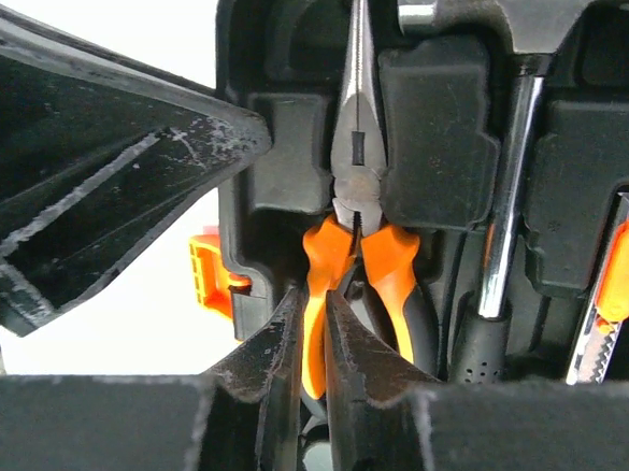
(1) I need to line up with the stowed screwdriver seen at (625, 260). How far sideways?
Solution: Something like 0.086 m to the right.
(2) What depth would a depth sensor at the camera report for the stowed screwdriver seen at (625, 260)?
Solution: Estimated at 0.115 m.
